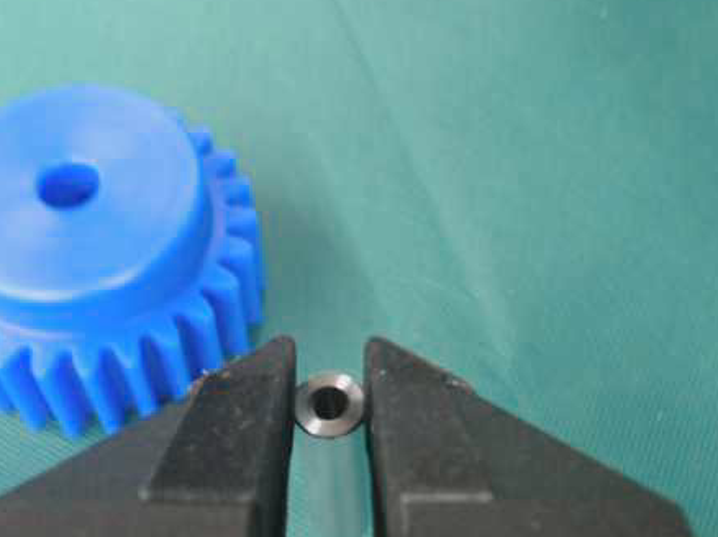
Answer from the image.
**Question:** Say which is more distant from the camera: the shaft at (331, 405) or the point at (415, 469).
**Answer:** the shaft at (331, 405)

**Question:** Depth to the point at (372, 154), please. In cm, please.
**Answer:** 29 cm

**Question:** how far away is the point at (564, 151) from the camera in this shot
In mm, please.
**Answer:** 293 mm

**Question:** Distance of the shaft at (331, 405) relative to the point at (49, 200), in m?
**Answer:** 0.12 m

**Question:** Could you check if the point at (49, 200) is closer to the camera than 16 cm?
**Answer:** no

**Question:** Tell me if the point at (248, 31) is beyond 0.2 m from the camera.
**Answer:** yes

